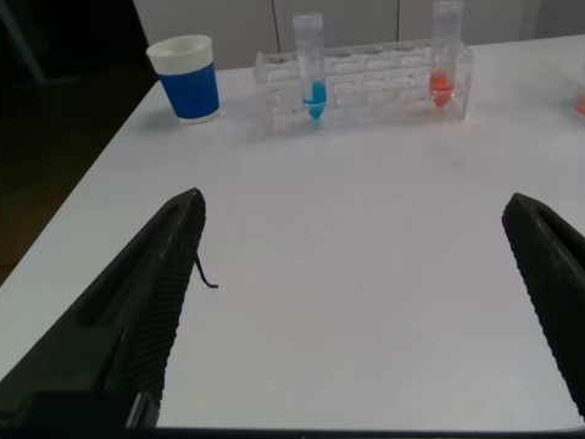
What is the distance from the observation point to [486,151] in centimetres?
39.1

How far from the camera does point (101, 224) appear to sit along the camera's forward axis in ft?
1.245

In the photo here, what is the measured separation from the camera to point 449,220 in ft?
1.057

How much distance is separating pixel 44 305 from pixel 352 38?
4.067ft

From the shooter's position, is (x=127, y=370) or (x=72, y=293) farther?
(x=72, y=293)

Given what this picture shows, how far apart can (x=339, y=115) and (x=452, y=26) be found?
150 mm

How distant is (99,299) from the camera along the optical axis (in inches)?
3.16

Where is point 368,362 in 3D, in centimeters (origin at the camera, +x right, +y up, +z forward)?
(4.7, -8.7, 23.7)

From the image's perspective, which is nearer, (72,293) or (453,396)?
(453,396)

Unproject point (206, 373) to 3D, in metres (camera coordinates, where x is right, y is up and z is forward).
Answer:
(-0.053, -0.096, 0.249)

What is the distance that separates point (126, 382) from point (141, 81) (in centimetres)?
311.7

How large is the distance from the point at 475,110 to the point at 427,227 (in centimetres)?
22.2

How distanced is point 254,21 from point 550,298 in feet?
4.324

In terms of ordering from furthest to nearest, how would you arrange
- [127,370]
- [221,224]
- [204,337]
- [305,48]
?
[305,48] → [221,224] → [204,337] → [127,370]

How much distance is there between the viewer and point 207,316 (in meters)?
0.282

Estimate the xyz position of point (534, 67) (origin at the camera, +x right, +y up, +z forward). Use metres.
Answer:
(0.339, 0.213, 0.527)

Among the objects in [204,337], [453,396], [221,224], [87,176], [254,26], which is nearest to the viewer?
[453,396]

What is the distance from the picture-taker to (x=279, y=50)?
4.302ft

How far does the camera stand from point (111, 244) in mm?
356

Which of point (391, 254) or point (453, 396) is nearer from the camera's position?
point (453, 396)

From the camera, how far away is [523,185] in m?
0.343

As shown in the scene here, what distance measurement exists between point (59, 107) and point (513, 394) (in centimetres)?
305.3

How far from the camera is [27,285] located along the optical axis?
0.331 metres
